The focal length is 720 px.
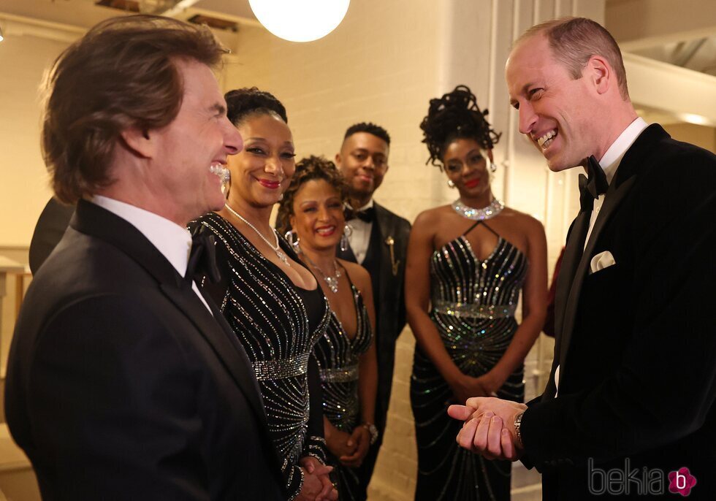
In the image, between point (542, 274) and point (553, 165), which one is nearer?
point (553, 165)

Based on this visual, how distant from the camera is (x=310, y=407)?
205cm

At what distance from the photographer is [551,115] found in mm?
1672

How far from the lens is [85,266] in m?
1.02

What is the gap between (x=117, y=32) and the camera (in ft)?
3.73

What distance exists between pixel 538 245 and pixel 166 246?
244cm

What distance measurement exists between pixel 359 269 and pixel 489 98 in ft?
5.58

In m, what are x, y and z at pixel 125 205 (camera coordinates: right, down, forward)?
(-0.37, -0.07, 1.14)

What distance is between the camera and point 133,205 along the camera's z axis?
115 centimetres

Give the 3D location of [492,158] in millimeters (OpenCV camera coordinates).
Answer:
(634, -433, 3395)

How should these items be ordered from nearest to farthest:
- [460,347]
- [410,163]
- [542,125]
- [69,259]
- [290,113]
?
[69,259] → [542,125] → [460,347] → [410,163] → [290,113]

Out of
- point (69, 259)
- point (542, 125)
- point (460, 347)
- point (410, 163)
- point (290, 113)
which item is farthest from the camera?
point (290, 113)

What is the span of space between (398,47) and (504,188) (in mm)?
1083

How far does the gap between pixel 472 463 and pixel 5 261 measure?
9.17 ft

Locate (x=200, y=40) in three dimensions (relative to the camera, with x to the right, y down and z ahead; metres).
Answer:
(-0.27, -0.36, 1.24)

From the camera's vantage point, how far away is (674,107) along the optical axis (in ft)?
19.0

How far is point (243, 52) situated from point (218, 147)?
540cm

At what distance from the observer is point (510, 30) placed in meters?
4.24

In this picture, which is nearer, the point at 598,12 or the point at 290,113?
the point at 598,12

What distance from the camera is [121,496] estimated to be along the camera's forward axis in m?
0.93

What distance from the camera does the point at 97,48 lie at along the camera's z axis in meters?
1.11

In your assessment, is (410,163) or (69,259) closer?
(69,259)

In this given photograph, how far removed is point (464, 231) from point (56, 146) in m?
2.33
